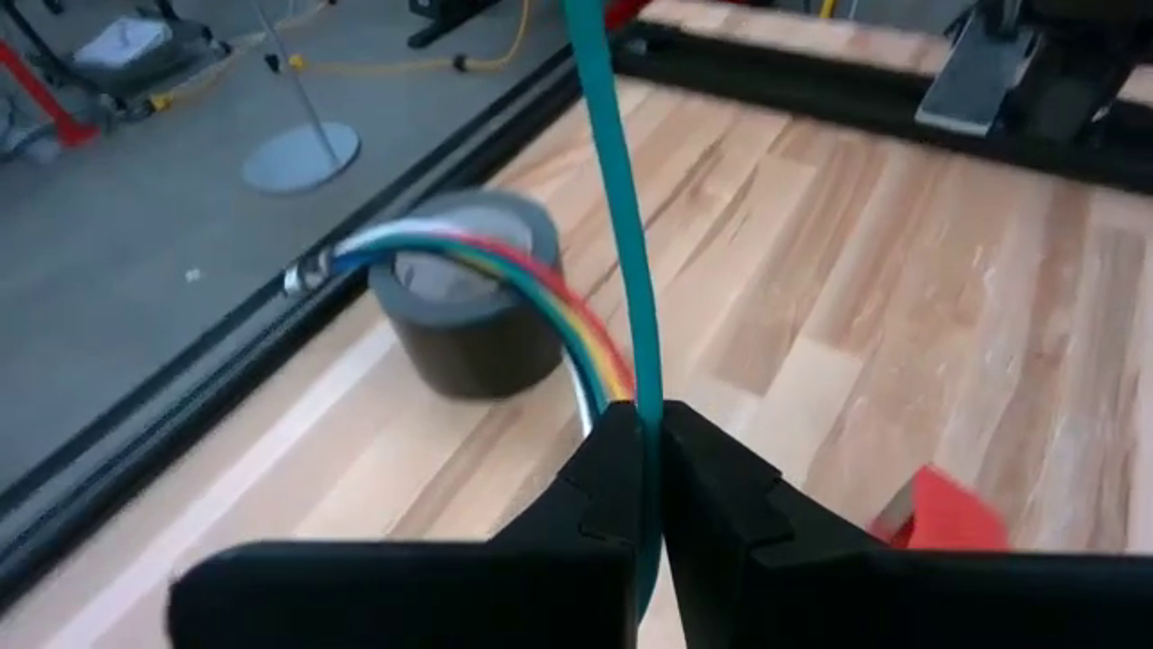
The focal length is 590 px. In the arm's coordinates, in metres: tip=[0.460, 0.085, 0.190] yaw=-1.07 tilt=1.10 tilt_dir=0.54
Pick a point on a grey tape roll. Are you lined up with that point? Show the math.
Grey tape roll: pixel (458, 296)
Spot straight below the gripper: (635, 432)
Offset right in the image: about -0.085 m
Offset up in the image: about 0.159 m
Image right, in the arm's axes = (cos(yaw), sin(yaw)) = (cos(-1.07), sin(-1.07)) = (0.480, -0.877)
Image up, in the arm's axes = (-sin(yaw), cos(yaw)) = (0.877, 0.480)
Move = offset right * image right + offset up * image up = -0.085 * (0.480, -0.877) + 0.159 * (0.877, 0.480) = (0.099, 0.151) m
Target = tip + move = (0.460, 0.085) + (0.099, 0.151) = (0.559, 0.236) m
Length of the move = sqrt(0.099^2 + 0.151^2) = 0.181 m
Lined up (within 0.02 m)? 0.181 >= 0.02, so no
